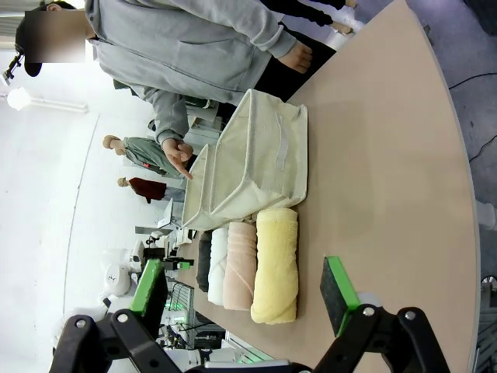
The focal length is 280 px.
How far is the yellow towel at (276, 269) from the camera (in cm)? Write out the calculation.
Real size ≈ 20.9 cm
Edges: (273, 324), (280, 209)
Size in pixels = √((280 - 273)² + (324 - 209)²) = 115 px
Distance = focal length × real size / size in pixels = 280 × 20.9 / 115 = 50.9 cm
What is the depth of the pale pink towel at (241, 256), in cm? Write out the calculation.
Real size ≈ 20.6 cm
Edges: (236, 309), (245, 223)
Size in pixels = √((245 - 236)² + (309 - 223)²) = 86 px
Distance = focal length × real size / size in pixels = 280 × 20.6 / 86 = 67.1 cm
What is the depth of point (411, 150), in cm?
31.9
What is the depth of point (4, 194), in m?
3.661
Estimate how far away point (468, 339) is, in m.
0.190
